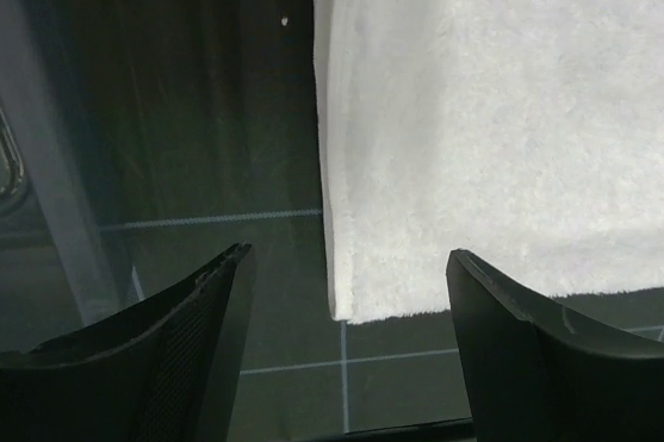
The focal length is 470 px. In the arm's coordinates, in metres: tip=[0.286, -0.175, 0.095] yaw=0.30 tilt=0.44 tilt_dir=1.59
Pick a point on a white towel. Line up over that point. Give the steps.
White towel: pixel (528, 72)
Spot straight below the gripper: (337, 198)
Error right in the picture ≈ 0.074 m
Error up in the picture ≈ 0.048 m
Picture right, in the arm's axes = (cos(yaw), sin(yaw)) = (cos(0.30), sin(0.30)) = (0.955, 0.296)
Picture up, in the arm's axes = (-sin(yaw), cos(yaw)) = (-0.296, 0.955)
Move = error right · picture right + error up · picture up = 0.074 · (0.955, 0.296) + 0.048 · (-0.296, 0.955) = (0.056, 0.068) m
New position = tip + move = (0.286, -0.175) + (0.056, 0.068) = (0.342, -0.107) m
Distance to move = √(0.056² + 0.068²) = 0.088 m
Lined up before the move (within 0.02 m)? 0.088 ≥ 0.02, so no
